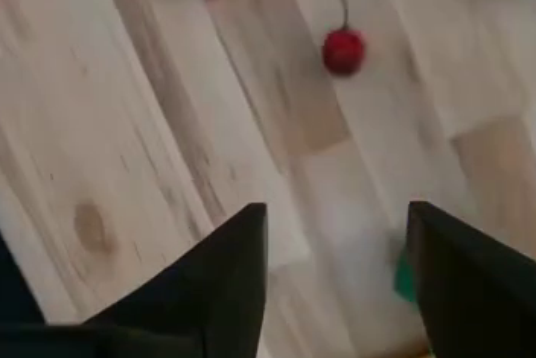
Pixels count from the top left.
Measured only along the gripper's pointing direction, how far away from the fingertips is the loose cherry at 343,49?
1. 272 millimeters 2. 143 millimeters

2. 143 millimeters

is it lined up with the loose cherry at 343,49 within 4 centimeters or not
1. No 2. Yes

2. Yes

